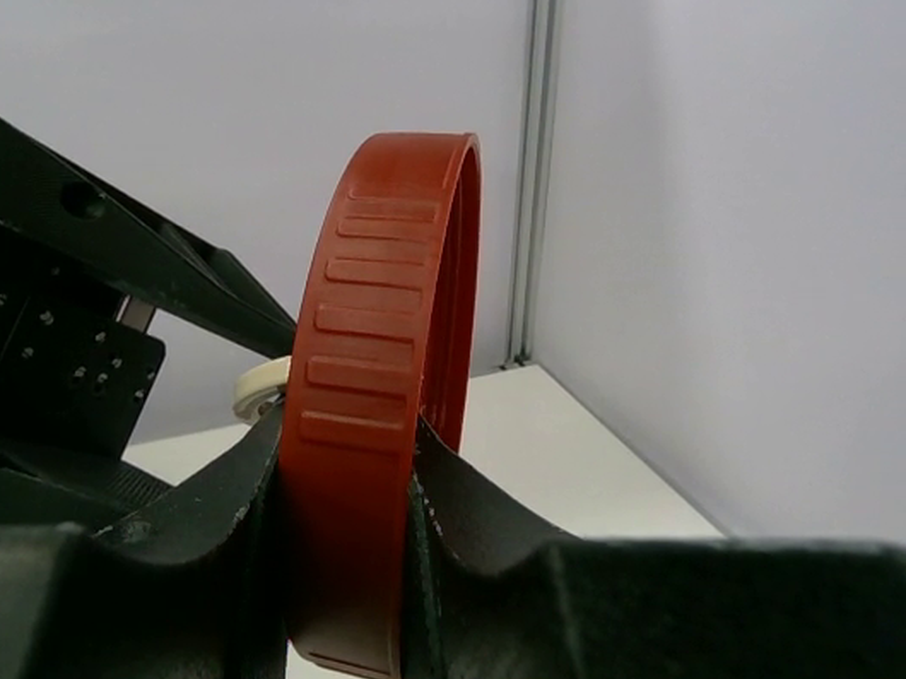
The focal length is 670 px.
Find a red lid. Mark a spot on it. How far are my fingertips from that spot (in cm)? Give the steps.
Where the fingertips would meet: pixel (343, 404), depth ≈ 14.9 cm
Red lid: pixel (382, 351), depth ≈ 9.7 cm
Forward = object depth - fingertip depth = 9.7 - 14.9 = -5.2 cm
Right of the fingertips ≈ 0.7 cm
Down from the fingertips ≈ -1.5 cm
Total distance = sqrt(forward^2 + right^2 + down^2) = sqrt((-5.2)^2 + 0.7^2 + (-1.5)^2) = 5.5 cm
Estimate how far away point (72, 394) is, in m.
0.18
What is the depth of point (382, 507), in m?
0.10
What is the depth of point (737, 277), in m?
0.60
